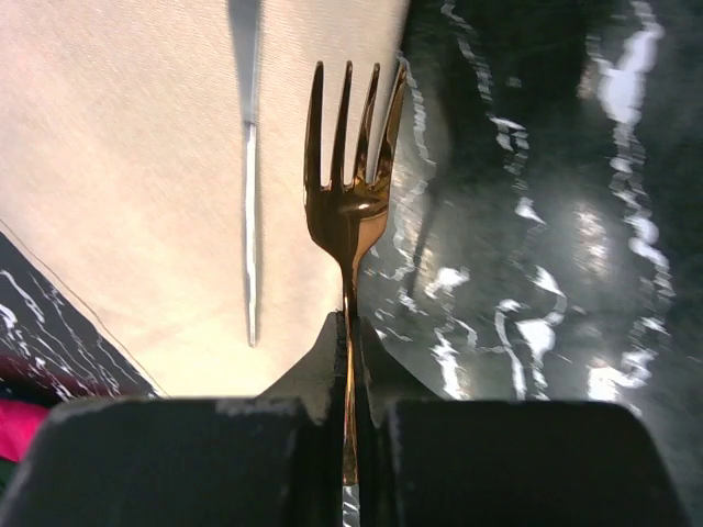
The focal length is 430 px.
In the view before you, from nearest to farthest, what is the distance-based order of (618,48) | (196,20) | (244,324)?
(618,48) < (196,20) < (244,324)

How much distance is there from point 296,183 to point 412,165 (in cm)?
5.5

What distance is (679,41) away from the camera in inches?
5.00

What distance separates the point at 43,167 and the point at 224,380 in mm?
177

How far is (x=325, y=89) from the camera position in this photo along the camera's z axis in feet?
0.553

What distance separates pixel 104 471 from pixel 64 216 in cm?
30.0

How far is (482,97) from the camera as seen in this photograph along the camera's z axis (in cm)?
15.4

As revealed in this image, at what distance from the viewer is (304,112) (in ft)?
0.583

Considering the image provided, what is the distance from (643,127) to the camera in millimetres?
141

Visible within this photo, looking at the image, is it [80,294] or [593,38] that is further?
[80,294]

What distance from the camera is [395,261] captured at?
205 mm

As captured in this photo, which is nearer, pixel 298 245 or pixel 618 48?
pixel 618 48

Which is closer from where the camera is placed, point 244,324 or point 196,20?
point 196,20

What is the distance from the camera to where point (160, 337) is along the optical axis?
0.308m

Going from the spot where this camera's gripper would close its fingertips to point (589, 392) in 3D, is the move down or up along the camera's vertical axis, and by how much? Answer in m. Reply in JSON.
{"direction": "down", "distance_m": 0.040}

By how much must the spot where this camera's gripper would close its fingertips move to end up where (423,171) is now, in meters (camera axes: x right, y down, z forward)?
(0.029, -0.059, 0.027)

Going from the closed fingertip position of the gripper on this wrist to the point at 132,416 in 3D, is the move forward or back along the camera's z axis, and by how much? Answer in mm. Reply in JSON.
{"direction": "back", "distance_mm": 116}

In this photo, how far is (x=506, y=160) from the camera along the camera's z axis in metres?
0.163

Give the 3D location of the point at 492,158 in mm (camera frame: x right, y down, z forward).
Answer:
(52, -42, 164)

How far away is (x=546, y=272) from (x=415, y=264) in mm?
56

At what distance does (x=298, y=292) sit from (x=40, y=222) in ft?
0.633

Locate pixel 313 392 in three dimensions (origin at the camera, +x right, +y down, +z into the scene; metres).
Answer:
(-0.008, 0.024, 0.081)

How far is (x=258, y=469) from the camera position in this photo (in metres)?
0.031

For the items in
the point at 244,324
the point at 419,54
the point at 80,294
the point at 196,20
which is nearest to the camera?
the point at 419,54

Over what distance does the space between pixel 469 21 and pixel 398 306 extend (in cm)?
12.8

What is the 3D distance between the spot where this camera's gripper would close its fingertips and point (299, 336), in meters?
0.109

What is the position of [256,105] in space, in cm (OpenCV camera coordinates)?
(-4.3, -7.0, 18.4)
